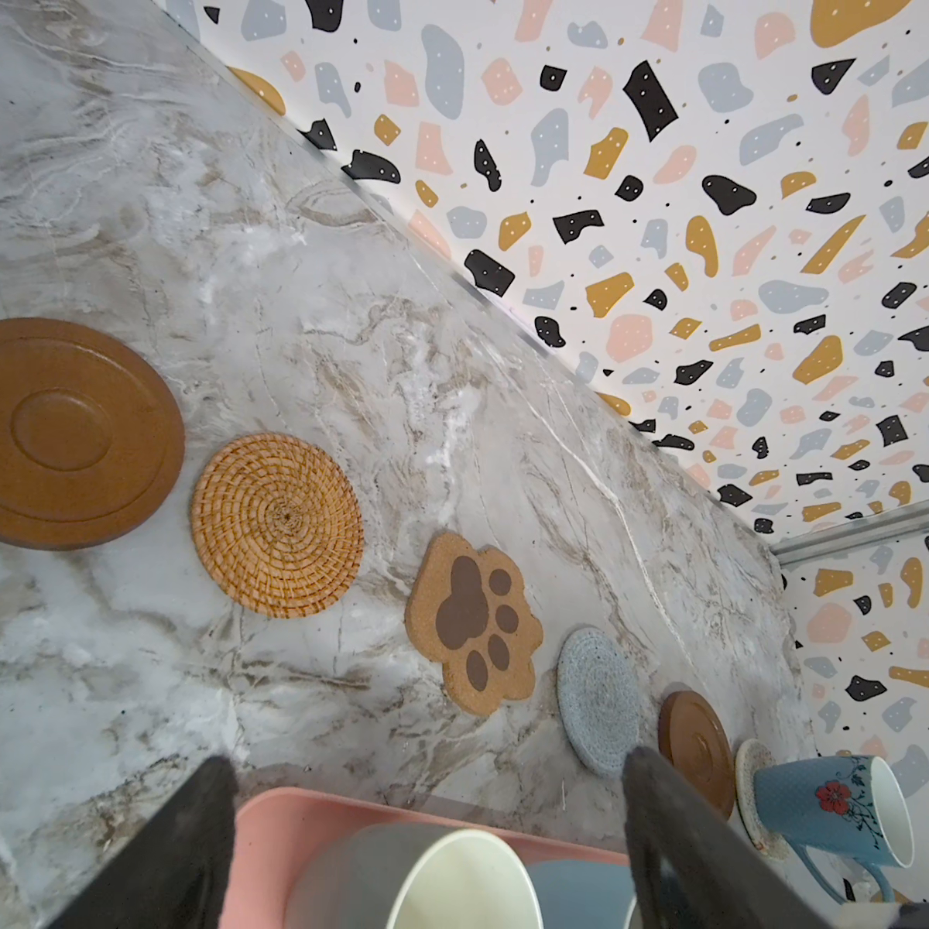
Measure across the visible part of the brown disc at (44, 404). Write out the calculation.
True span ~ 10.9 cm
Edges: (44, 319), (44, 548)
Span in pixels = 548 - 319 = 229 px
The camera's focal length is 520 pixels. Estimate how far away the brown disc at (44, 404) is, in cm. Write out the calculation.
Depth = focal length * true span / span in pixels = 520 * 10.9 / 229 = 24.8 cm
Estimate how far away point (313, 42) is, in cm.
42.0
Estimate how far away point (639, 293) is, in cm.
55.1
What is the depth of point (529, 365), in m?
0.55
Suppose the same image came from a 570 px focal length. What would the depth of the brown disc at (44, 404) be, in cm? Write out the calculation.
Depth = focal length * true span / span in pixels = 570 * 10.9 / 229 = 27.1 cm
